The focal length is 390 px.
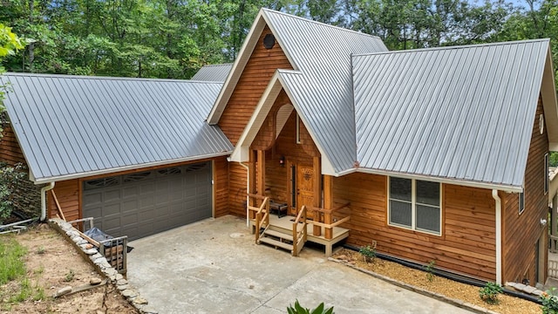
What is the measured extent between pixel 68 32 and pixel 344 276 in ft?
73.3

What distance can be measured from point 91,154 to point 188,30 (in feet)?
61.9

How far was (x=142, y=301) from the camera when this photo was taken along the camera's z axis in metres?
5.94

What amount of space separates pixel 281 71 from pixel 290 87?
1.61 feet

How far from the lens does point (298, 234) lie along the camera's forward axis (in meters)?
10.1

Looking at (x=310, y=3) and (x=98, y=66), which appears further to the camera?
(x=310, y=3)

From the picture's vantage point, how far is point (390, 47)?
30.8 metres

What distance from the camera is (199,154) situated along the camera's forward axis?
1215 cm

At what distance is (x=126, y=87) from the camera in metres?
12.8

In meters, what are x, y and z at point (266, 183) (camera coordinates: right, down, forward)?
(-0.42, 0.88, 12.87)

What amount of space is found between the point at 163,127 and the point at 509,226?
9750 mm

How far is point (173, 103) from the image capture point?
13594 mm

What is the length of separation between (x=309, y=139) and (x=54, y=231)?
6281 millimetres

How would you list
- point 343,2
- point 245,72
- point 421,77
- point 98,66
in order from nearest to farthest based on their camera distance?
1. point 421,77
2. point 245,72
3. point 98,66
4. point 343,2

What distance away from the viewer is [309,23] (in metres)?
13.2

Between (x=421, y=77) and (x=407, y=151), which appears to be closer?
(x=407, y=151)

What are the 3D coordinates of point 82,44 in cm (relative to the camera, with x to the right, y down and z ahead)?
(-987, -567, 1961)

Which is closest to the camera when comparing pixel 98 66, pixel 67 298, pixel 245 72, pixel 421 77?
pixel 67 298

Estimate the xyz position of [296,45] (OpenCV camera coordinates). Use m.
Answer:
(0.52, -3.37, 11.85)

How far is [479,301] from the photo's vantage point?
7660 mm

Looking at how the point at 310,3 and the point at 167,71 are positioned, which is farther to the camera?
the point at 310,3

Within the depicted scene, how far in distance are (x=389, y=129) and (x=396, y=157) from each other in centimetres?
108

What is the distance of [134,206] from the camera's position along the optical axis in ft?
36.1
